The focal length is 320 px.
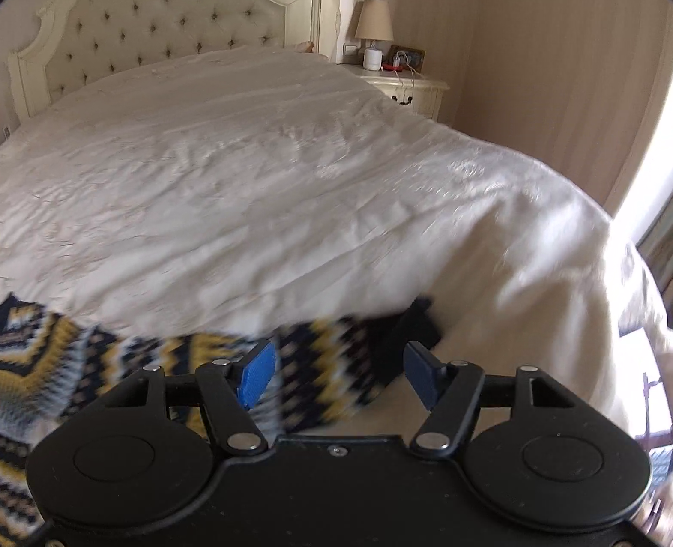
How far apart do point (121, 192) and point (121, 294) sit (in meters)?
0.28

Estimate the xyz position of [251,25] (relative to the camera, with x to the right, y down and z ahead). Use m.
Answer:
(-0.418, -1.207, 1.168)

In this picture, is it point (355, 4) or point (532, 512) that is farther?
point (355, 4)

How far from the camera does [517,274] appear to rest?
0.793 ft

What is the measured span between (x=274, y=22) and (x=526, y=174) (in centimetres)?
148.8

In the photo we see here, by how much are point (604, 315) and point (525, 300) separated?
2.73 inches

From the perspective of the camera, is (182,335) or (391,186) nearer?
(182,335)

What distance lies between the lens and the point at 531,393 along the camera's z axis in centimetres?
6.8

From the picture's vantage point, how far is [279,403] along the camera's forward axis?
9.93 inches

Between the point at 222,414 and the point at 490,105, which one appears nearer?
the point at 222,414

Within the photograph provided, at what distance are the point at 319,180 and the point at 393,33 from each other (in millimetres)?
1496

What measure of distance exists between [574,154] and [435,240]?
118.0 centimetres

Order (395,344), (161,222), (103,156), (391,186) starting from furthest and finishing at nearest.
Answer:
(103,156), (161,222), (391,186), (395,344)

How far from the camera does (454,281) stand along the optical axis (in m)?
0.28

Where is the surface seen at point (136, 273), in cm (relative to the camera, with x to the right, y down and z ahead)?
(-26.4, 0.0, 36.4)

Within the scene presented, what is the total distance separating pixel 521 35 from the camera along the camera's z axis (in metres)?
1.06

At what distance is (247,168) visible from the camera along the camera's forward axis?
548 millimetres

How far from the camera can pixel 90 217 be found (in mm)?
443

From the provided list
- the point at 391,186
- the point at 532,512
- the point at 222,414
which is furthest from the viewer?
the point at 391,186

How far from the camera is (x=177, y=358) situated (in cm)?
27.3

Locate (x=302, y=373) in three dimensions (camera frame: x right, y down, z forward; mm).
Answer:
(-29, 86, 268)

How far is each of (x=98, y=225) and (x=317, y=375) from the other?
0.45 meters

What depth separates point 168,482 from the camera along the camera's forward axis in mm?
41
